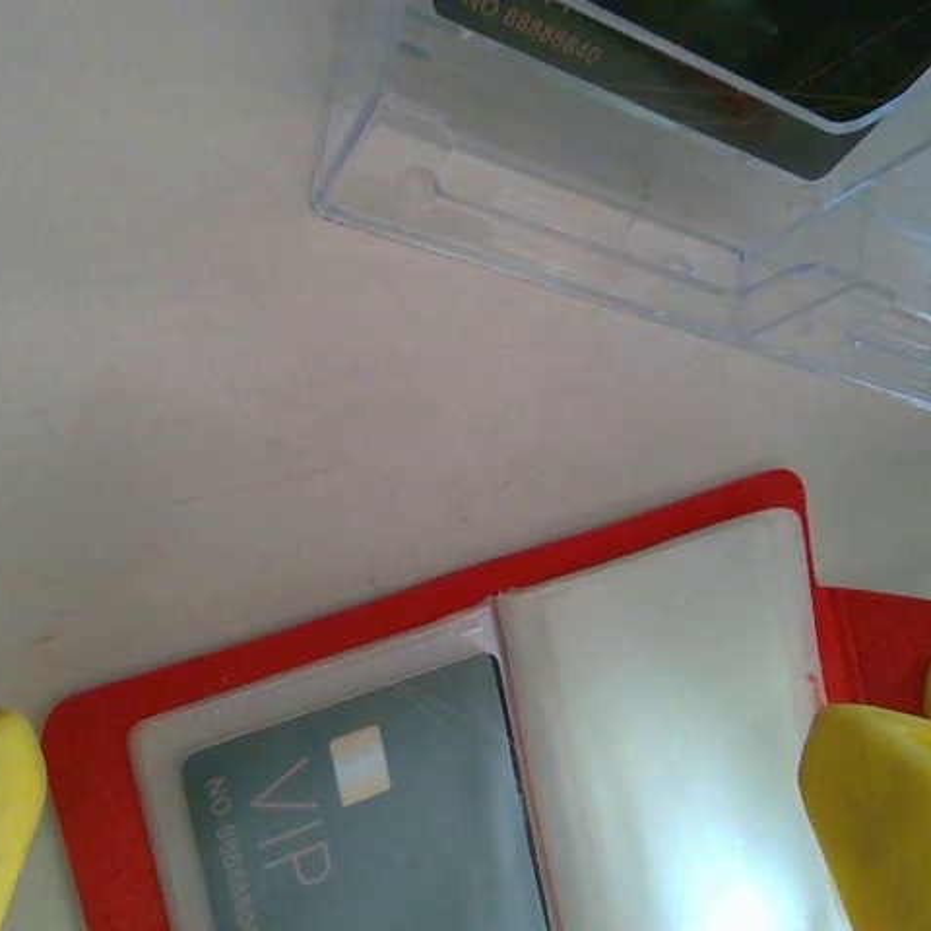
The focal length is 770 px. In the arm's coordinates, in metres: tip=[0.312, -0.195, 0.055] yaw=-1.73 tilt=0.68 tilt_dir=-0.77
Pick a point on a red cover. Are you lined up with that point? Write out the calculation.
Red cover: pixel (881, 641)
Where the gripper would land if lowered straight down: (322, 692)
Error right in the picture ~ 0.128 m
Error up in the picture ~ 0.001 m
Picture right, in the arm's axes = (cos(yaw), sin(yaw)) = (cos(-1.73), sin(-1.73)) = (-0.159, -0.987)
Picture up, in the arm's axes = (-sin(yaw), cos(yaw)) = (0.987, -0.159)
Move = error right * picture right + error up * picture up = 0.128 * (-0.159, -0.987) + 0.001 * (0.987, -0.159) = (-0.019, -0.126) m
Goal = tip + move = (0.312, -0.195) + (-0.019, -0.126) = (0.293, -0.321) m
Distance to move = sqrt((-0.019)**2 + (-0.126)**2) = 0.127 m
Lined up (within 0.02 m)? 0.127 >= 0.02, so no
